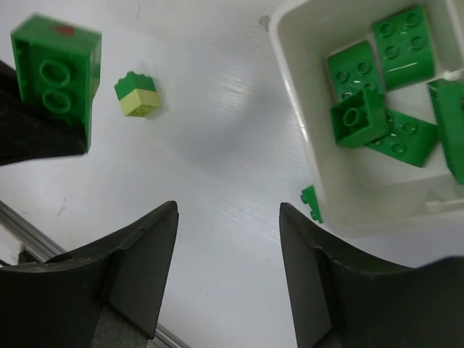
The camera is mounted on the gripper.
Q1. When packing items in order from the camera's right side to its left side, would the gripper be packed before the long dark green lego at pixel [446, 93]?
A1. no

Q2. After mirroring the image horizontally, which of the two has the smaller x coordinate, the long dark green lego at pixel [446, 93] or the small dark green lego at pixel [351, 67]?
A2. the long dark green lego

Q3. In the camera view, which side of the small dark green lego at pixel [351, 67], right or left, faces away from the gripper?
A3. right

